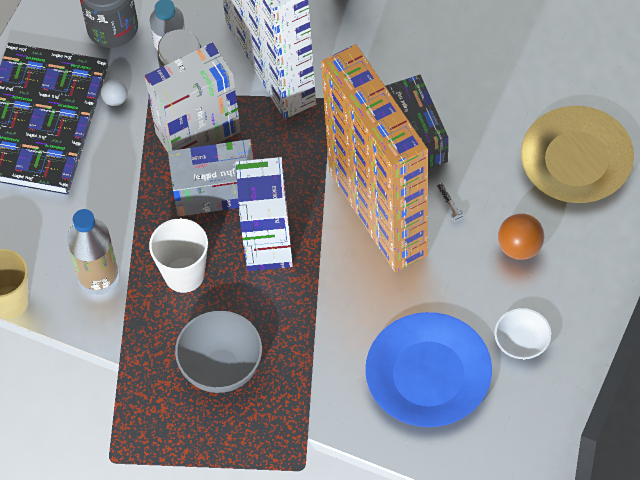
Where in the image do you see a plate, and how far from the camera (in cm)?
[577,154], 353.8 cm

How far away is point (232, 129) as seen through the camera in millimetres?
3563

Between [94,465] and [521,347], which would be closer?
[521,347]

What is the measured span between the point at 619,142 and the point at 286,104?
494 millimetres

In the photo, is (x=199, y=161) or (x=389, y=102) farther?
(x=199, y=161)

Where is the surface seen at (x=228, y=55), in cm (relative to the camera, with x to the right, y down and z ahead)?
(-13.9, -28.0, 364.9)

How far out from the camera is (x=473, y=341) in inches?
133.39

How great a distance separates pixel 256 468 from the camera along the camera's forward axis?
130.93 inches

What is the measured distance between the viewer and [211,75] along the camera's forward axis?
3436 mm

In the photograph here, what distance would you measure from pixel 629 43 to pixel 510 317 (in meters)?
0.506

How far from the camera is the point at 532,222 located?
342.2cm

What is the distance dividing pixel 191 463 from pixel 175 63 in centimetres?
57.5

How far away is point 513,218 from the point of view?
342.7 centimetres

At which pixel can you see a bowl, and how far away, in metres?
(218, 351), 3.408 metres

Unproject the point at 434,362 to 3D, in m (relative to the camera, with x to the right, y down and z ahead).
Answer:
(0.161, 0.173, 3.388)

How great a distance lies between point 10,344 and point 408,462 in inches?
41.79

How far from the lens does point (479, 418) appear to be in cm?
335.0

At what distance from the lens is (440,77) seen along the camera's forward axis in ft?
11.861

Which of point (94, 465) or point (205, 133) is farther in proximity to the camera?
point (94, 465)
